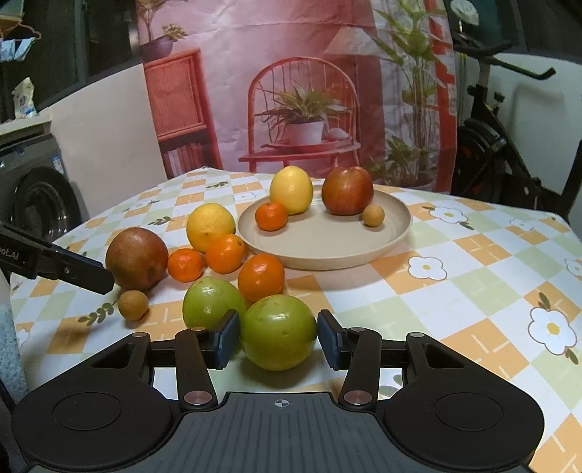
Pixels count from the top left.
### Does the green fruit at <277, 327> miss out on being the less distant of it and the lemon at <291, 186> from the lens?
no

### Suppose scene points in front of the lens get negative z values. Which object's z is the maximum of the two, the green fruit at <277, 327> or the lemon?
the green fruit

